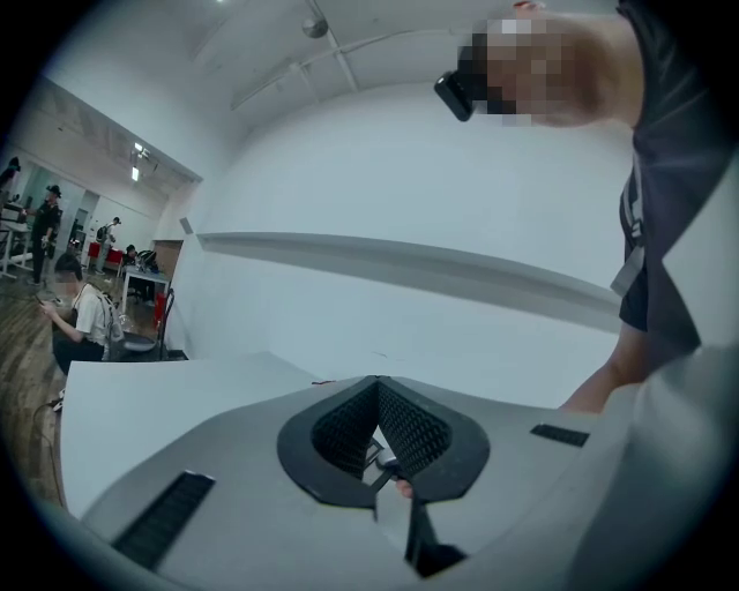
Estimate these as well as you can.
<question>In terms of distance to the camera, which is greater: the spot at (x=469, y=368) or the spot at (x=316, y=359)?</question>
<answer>The spot at (x=316, y=359).</answer>
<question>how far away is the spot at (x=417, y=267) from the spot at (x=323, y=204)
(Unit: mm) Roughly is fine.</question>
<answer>~566 mm.</answer>
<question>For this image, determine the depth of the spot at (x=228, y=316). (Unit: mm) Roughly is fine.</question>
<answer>~1132 mm.</answer>
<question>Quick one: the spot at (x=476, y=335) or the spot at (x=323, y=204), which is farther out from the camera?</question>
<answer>The spot at (x=323, y=204).</answer>
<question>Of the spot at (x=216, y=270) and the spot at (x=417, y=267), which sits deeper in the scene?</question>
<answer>The spot at (x=216, y=270).</answer>
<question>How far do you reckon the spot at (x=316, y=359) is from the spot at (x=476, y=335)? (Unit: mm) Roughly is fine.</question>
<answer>~779 mm.</answer>
